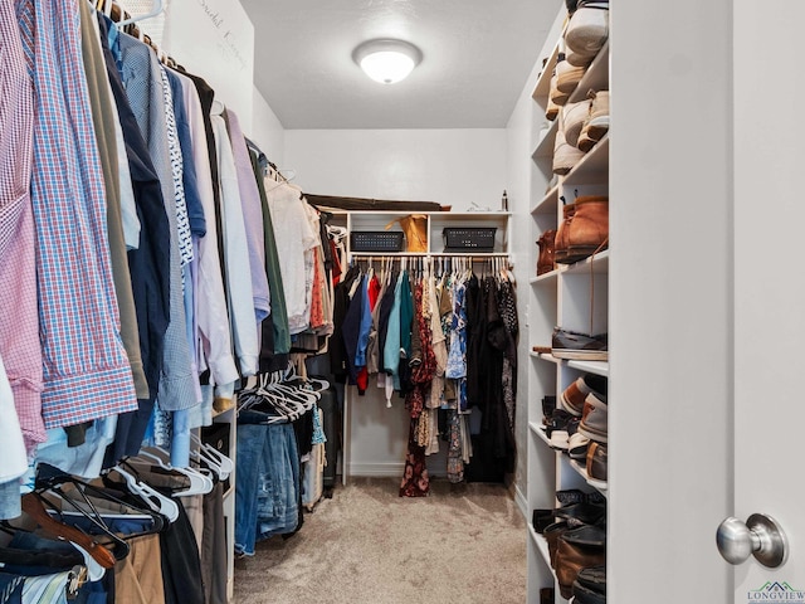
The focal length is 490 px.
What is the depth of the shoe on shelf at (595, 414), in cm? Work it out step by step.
Edges: (592, 392), (592, 440)
Physical size parallel to the image plane ≈ 12.8 cm
Size in pixels = 440 − 392 = 48 px
Depth = focal length × physical size / size in pixels = 490 × 12.8 / 48 = 130.7 cm
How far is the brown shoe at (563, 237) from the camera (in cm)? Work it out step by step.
Edges: (565, 204), (563, 264)
Physical size parallel to the image plane ≈ 18.7 cm
Size in pixels = √((565 − 563)² + (264 − 204)²) = 60 px
Depth = focal length × physical size / size in pixels = 490 × 18.7 / 60 = 152.7 cm
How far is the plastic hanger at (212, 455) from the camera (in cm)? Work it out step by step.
Edges: (190, 440), (234, 469)
Physical size parallel to the image plane ≈ 17.4 cm
Size in pixels = √((234 − 190)² + (469 − 440)²) = 53 px
Depth = focal length × physical size / size in pixels = 490 × 17.4 / 53 = 160.9 cm
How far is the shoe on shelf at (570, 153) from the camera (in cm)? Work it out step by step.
Edges: (556, 132), (582, 157)
Physical size parallel to the image plane ≈ 11.9 cm
Size in pixels = √((582 − 556)² + (157 − 132)²) = 36 px
Depth = focal length × physical size / size in pixels = 490 × 11.9 / 36 = 162.0 cm
